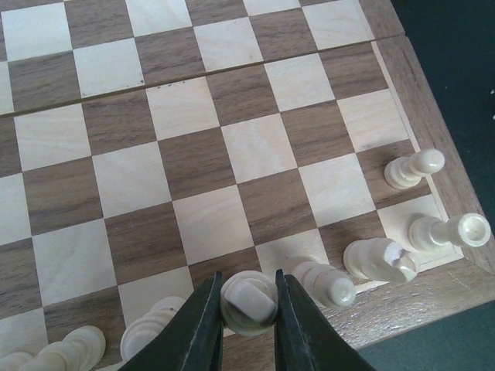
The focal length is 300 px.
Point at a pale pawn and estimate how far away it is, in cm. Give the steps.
Position in the image: (404, 171)
Endpoints: (385, 178), (444, 160)
Size in pixels = √((444 − 385)² + (178 − 160)²) = 62 px
Physical size ≈ 2.8 cm
Depth = focal length × physical size / size in pixels = 300 × 2.8 / 62 = 13.5 cm
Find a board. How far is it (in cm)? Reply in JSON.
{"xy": [234, 131], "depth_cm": 14.7}
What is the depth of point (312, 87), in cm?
15.6
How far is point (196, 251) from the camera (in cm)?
13.4
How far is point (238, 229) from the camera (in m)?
0.14
